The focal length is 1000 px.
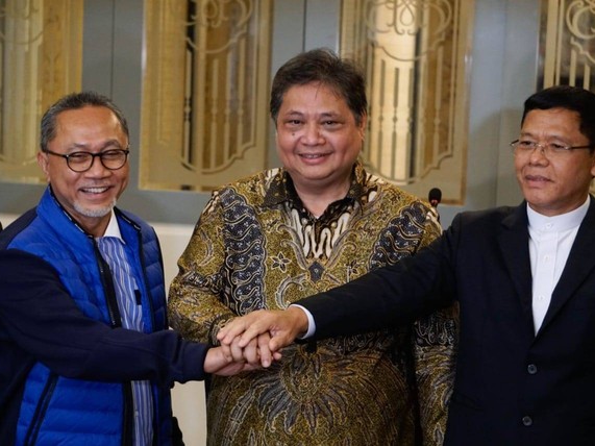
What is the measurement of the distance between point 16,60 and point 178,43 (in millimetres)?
770

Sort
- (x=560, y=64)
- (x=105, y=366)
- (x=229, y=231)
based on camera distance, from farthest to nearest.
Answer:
1. (x=560, y=64)
2. (x=229, y=231)
3. (x=105, y=366)

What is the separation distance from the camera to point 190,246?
2516 mm

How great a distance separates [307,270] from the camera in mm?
2463

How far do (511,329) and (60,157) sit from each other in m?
1.09

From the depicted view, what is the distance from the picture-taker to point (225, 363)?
7.31 feet

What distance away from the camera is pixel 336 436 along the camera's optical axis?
2342 mm

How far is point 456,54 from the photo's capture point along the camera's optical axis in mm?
4045

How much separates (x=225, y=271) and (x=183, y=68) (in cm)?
199

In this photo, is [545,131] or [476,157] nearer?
[545,131]

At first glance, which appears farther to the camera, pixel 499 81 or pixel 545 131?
pixel 499 81

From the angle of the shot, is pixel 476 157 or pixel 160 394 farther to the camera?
pixel 476 157

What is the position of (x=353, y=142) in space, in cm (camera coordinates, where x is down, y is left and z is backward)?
(-20, -14, -245)

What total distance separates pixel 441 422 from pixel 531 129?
735mm

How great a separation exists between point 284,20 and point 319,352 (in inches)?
84.2

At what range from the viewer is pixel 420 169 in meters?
4.11

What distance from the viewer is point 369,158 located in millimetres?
4144

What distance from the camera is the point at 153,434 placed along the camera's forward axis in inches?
92.1

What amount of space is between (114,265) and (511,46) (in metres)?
2.25

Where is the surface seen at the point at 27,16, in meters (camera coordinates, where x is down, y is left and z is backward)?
(-0.92, 1.20, -4.44)

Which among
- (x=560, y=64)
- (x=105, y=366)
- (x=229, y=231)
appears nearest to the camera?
(x=105, y=366)

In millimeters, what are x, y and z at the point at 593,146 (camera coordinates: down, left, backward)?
(-175, -677, -2276)

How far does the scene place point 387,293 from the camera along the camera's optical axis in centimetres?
237
